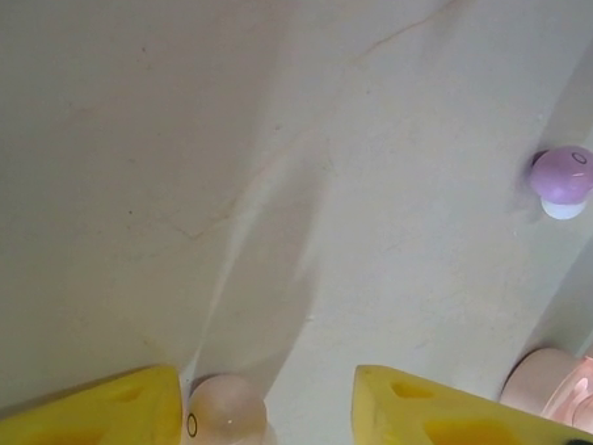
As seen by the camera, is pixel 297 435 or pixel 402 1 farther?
pixel 297 435

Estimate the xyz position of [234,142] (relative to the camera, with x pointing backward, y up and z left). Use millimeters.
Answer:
(-83, 13, 10)

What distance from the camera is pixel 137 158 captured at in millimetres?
73

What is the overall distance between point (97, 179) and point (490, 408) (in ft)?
0.211

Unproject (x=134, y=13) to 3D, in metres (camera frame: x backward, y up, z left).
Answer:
(-0.065, 0.027, 0.021)

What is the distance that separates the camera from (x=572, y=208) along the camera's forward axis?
0.499 feet

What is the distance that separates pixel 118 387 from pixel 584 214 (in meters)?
0.169

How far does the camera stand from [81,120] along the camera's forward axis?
66 mm

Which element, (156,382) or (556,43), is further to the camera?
(556,43)

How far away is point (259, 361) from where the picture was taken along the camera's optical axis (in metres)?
0.108

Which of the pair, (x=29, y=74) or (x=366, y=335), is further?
(x=366, y=335)

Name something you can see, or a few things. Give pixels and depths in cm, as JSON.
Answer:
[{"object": "table", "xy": [34, 122], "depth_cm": 6.3}]

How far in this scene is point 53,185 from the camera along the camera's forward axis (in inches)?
2.64

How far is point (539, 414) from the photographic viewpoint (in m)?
0.188

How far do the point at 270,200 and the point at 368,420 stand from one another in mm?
40

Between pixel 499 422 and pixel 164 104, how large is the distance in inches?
2.52

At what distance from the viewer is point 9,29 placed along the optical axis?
5.7 cm

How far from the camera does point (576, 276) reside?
8.10 inches
